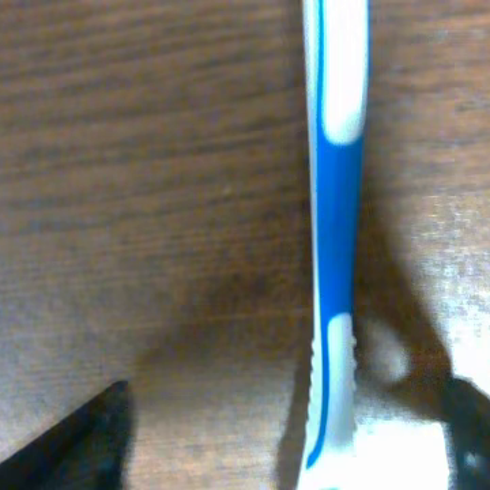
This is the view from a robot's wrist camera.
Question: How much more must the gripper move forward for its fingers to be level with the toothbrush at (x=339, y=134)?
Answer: About 0.2 inches, forward only.

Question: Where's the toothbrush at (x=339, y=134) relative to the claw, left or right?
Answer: Right, as far as I can tell.

